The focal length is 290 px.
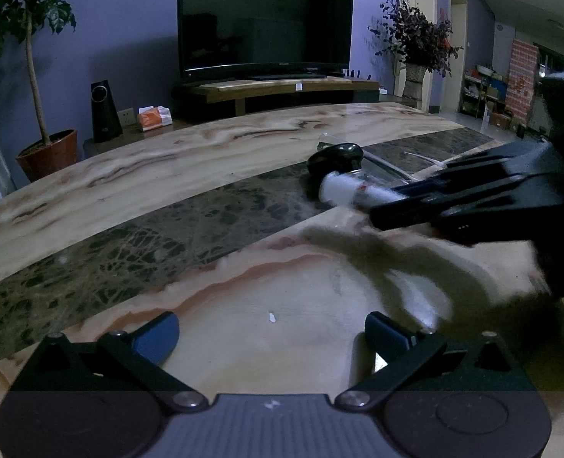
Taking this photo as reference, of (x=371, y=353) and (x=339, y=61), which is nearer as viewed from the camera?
(x=371, y=353)

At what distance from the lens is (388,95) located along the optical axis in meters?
2.033

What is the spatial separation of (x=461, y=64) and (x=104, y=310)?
5024mm

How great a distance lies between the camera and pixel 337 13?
4.303 feet

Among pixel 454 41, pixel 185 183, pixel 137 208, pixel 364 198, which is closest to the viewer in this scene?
pixel 364 198

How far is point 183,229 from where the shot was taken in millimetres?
235

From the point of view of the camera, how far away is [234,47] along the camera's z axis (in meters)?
1.088

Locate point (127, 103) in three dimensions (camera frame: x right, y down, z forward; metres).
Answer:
(-0.737, -0.624, 1.143)

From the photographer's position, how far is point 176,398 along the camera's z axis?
5.8 centimetres

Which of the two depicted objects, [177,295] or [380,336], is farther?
[177,295]

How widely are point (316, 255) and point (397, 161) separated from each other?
25.3cm

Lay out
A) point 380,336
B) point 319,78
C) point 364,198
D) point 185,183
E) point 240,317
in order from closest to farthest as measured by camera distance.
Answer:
point 380,336 → point 240,317 → point 364,198 → point 185,183 → point 319,78

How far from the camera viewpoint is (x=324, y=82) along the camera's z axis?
132.6 cm

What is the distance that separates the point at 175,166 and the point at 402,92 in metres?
2.629

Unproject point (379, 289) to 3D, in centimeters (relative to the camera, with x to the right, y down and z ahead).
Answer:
(6.6, 4.0, 18.1)

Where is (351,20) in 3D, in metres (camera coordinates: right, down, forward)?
(0.436, -1.304, 1.388)

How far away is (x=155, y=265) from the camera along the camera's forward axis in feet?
0.645

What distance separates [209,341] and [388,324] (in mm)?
96

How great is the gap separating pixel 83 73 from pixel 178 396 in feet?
4.779

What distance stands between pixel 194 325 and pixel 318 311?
0.244ft

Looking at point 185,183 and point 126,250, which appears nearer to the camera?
point 126,250

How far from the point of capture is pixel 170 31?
3.591 ft

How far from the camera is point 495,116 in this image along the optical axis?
355.8 cm
